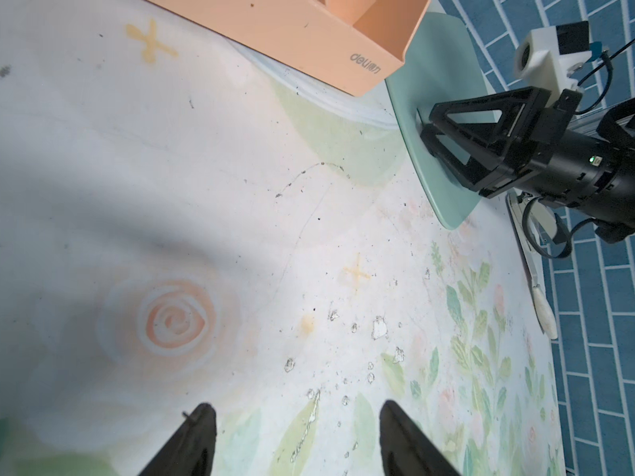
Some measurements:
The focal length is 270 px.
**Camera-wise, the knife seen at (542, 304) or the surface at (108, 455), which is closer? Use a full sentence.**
Comparing how far the knife seen at (542, 304) and the surface at (108, 455) are from the camera, the nearer is the surface at (108, 455).

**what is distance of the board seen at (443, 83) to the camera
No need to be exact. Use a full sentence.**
The estimated depth of the board seen at (443, 83) from the camera is 38 cm.

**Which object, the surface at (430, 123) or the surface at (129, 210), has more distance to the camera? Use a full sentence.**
Seen from the camera, of the surface at (430, 123) and the surface at (129, 210) the further one is the surface at (430, 123).

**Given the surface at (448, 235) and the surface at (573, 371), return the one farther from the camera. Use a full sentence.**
Between the surface at (448, 235) and the surface at (573, 371), the more distant from the lens is the surface at (573, 371).

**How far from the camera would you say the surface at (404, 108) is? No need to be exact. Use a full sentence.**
Seen from the camera, the surface at (404, 108) lies at a depth of 30 cm.

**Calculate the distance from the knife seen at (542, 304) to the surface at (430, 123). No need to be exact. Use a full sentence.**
The distance separating the knife seen at (542, 304) and the surface at (430, 123) is roughly 45 cm.

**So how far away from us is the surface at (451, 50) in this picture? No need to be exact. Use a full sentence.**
The surface at (451, 50) lies at roughly 42 cm from the camera.

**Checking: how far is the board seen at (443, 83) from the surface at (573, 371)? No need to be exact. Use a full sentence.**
The actual distance between the board seen at (443, 83) and the surface at (573, 371) is close to 66 cm.

